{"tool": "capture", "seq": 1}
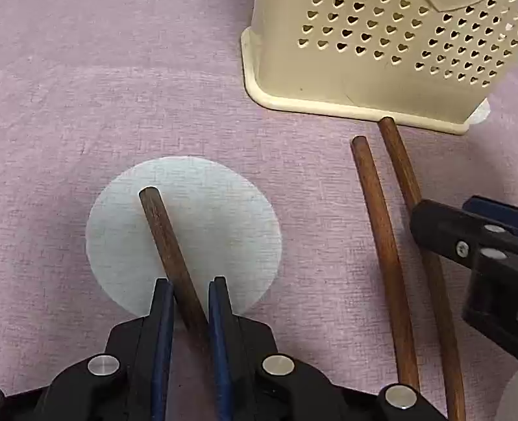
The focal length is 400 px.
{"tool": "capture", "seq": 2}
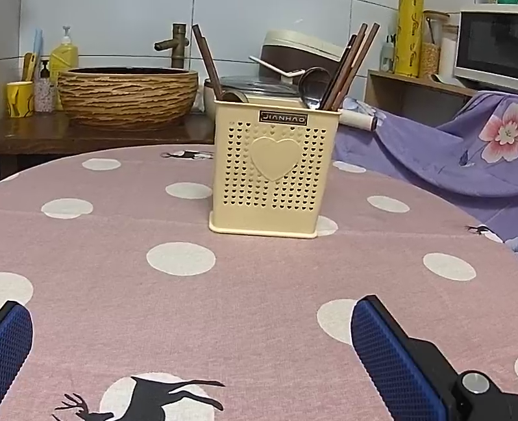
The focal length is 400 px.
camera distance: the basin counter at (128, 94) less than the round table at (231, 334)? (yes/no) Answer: No.
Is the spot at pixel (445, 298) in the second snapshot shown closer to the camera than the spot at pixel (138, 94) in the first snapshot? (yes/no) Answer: No.
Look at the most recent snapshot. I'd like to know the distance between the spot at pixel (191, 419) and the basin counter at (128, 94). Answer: 78.9 centimeters.
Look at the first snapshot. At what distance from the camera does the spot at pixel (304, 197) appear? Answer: 16.1 centimeters.
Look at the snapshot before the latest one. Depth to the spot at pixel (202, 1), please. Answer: 21.7 centimeters.
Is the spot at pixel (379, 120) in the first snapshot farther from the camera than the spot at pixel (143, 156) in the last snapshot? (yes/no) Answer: No.
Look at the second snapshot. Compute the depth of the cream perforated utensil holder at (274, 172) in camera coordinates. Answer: 44.9 centimeters.
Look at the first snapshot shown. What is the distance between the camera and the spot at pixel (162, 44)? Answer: 18.9 centimeters.
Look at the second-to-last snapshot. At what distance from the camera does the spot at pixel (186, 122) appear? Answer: 16.6 centimeters.
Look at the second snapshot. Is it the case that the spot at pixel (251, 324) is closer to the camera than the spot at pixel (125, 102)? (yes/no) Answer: Yes.
